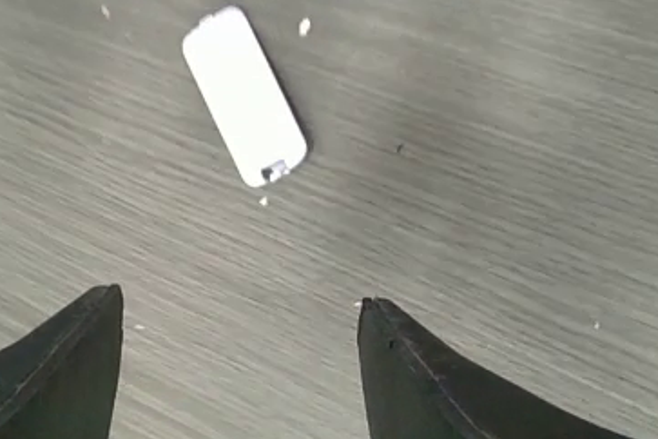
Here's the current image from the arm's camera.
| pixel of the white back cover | (245, 120) |
